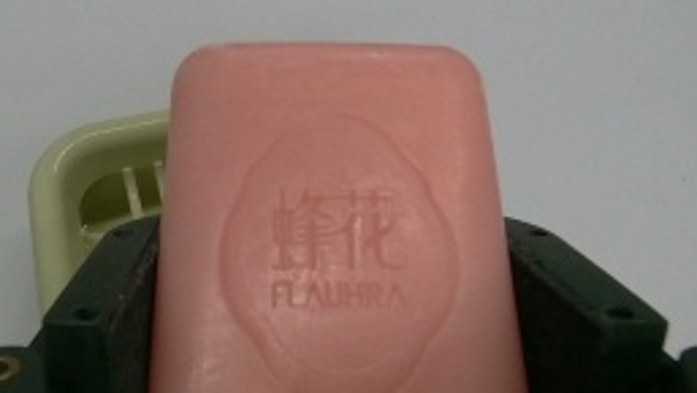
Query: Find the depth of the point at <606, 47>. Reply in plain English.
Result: I'd say 9.7 inches.
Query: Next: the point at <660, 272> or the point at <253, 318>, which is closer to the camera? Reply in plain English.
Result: The point at <253, 318>.
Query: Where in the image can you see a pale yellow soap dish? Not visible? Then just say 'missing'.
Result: <93, 177>
